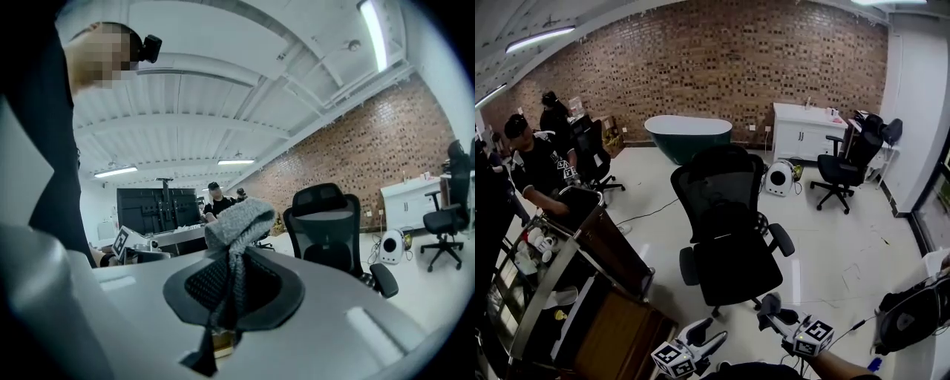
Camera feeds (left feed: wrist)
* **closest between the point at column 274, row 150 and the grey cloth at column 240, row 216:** the grey cloth at column 240, row 216
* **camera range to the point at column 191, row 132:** 2.14 m
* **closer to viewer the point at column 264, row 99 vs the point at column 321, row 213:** the point at column 321, row 213
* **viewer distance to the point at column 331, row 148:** 2.02 m
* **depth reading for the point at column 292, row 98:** 1.70 m
